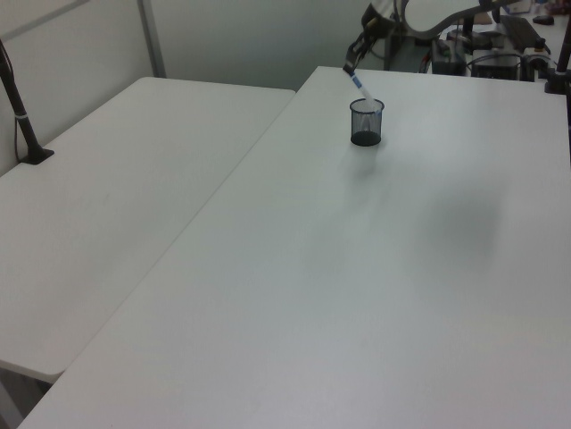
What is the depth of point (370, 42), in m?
1.215
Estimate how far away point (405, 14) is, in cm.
101.8
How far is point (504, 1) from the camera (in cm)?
92.9
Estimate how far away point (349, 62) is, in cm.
127.2
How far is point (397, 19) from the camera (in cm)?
112.7
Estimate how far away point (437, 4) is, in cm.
97.6
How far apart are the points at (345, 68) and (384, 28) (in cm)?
15.2
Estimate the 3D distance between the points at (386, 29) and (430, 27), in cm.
18.0
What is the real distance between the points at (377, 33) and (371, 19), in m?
0.033
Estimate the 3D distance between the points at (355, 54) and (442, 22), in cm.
25.1
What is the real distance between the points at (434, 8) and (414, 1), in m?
0.039
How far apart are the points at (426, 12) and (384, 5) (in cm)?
15.7
